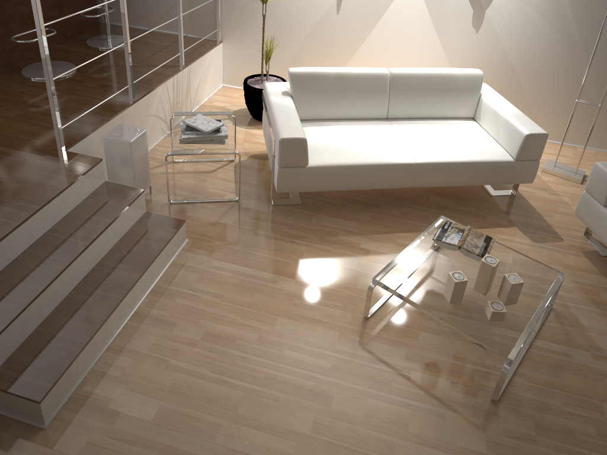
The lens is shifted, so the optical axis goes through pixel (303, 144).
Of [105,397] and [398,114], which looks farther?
[398,114]

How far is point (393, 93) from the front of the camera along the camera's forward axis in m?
3.74

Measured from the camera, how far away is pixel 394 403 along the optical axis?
7.29ft

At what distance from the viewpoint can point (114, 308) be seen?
2382 mm

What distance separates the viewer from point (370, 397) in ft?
7.35

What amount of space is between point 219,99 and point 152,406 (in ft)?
10.3

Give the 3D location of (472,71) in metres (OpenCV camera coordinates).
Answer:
(1.25, -0.54, 3.84)

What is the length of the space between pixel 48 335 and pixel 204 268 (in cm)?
85

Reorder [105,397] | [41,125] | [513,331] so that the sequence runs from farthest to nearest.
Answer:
[41,125] > [513,331] > [105,397]

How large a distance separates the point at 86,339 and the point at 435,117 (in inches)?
107

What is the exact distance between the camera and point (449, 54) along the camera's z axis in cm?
445

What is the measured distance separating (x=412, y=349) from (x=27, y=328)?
1725 millimetres

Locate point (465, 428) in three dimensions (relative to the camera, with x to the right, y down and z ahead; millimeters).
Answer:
(666, 1173, 2142)

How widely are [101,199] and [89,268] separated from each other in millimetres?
417

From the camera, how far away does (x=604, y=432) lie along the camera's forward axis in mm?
2169

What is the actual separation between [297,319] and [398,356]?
0.51 meters

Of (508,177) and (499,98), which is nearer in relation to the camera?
(508,177)

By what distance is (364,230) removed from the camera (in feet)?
10.7

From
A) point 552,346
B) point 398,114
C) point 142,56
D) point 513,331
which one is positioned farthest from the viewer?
point 142,56

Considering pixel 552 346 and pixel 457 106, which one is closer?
pixel 552 346

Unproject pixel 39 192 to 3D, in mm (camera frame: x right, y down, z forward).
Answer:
(-1330, 244, 2614)

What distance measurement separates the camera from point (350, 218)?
336 cm

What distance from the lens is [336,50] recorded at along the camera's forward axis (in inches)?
185
